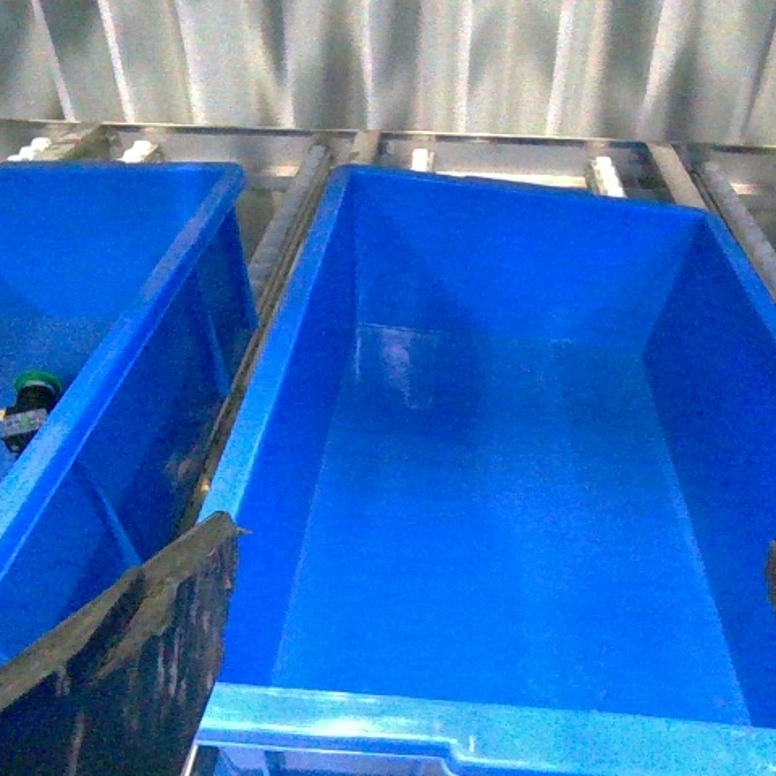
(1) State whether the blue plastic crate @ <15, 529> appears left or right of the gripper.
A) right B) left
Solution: B
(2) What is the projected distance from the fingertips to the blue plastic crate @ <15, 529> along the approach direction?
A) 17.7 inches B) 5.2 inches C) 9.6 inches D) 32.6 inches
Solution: B
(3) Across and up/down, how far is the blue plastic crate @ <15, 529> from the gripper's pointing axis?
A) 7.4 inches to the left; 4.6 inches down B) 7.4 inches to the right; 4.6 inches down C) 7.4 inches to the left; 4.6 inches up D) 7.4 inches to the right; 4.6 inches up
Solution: A
